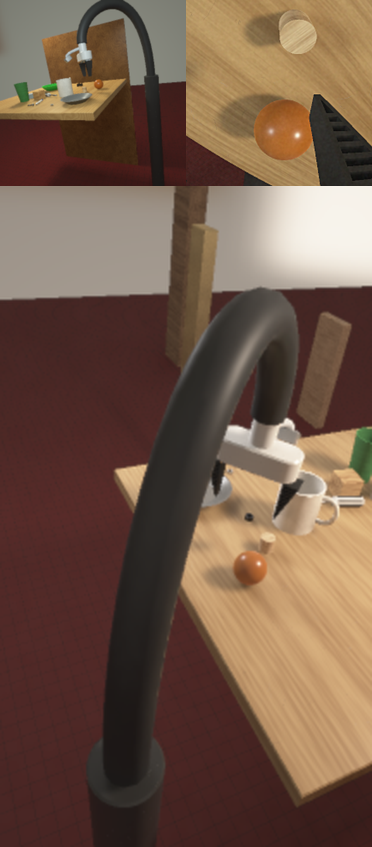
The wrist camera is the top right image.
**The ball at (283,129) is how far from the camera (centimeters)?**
Estimated at 18.5 cm.

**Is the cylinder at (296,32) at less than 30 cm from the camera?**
Yes.

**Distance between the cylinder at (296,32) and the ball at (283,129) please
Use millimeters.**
About 78 mm, straight-line.

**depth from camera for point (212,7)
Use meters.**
0.174 m.

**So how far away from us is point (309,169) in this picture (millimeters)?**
Point (309,169) sits about 295 mm away.

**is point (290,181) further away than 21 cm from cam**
Yes.

